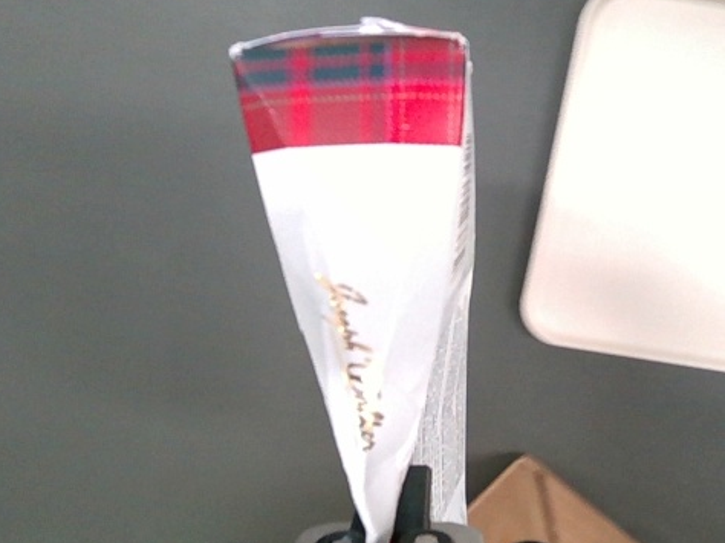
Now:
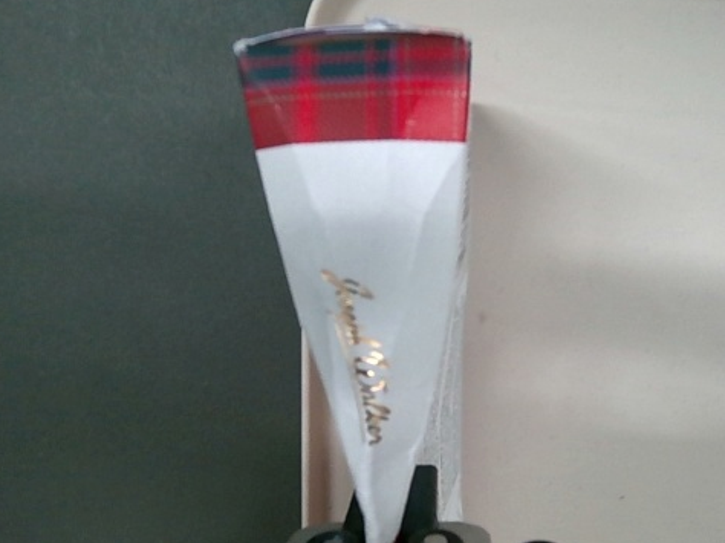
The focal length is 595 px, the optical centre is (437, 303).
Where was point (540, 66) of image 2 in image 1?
[697, 49]
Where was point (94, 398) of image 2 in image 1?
hidden
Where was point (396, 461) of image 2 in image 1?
moved
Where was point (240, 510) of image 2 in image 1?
[490, 276]
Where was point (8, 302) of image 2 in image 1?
hidden
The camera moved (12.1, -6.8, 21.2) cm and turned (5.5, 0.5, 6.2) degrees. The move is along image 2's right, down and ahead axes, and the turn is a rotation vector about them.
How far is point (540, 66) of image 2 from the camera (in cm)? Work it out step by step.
Same point in image 1: (697, 49)
Lens distortion: small
With the camera's turn undone = (697, 49) rotated by (-5.5, -0.5, -6.2) degrees = (657, 90)
Shift in x = 657 − 540 = 117 px
Pixels from centre = 657 − 437 = 220 px
Depth = (focal length × move right − pixels from centre × move ahead) / shift = (595 × 12.1 − 220 × 21.2) / 117 = (7199.5 − 4664) / 117 = 2535.5 / 117 = 21.7 cm
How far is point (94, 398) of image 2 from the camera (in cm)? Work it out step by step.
Same point in image 1: hidden, so can't triangulate
Estimated depth ≈ 24.1 cm
